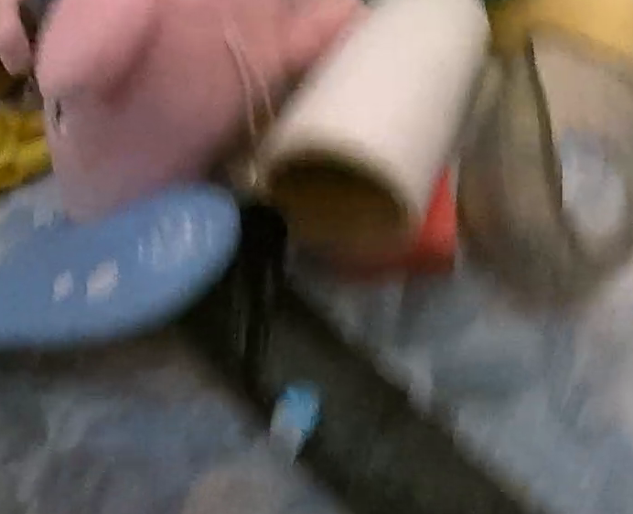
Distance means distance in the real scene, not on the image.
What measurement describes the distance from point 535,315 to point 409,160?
0.285ft

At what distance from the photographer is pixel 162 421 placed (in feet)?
0.638

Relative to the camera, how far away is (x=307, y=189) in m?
0.174

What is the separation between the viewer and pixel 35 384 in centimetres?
20.5

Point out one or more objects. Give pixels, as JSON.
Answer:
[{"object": "black bar", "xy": [369, 423]}]

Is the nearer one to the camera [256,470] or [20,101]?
[256,470]

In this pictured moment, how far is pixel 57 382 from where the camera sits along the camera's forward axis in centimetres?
20.5

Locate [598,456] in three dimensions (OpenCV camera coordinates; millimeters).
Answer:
(100, 66, 173)

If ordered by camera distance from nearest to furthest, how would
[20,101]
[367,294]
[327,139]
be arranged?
[327,139] → [367,294] → [20,101]

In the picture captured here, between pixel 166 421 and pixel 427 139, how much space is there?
13.1 centimetres

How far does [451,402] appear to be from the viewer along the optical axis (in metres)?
0.186

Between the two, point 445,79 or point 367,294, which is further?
point 367,294

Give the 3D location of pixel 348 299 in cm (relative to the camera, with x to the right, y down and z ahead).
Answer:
(1.2, 1.6, 20.9)

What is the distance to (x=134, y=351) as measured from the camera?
209mm

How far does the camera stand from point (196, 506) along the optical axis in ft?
0.583

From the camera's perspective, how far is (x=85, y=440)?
0.631 ft

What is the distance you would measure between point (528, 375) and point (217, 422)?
11.2 cm

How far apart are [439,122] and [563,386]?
0.102 metres
